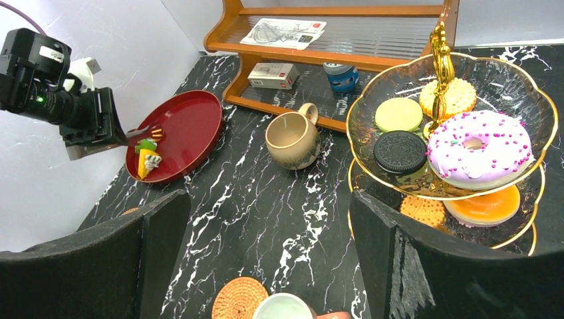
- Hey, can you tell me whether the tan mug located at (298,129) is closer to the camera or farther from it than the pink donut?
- farther
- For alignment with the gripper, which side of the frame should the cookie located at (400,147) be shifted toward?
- left
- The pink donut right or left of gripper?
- right
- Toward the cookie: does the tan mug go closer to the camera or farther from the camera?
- closer
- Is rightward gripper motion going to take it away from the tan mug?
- no
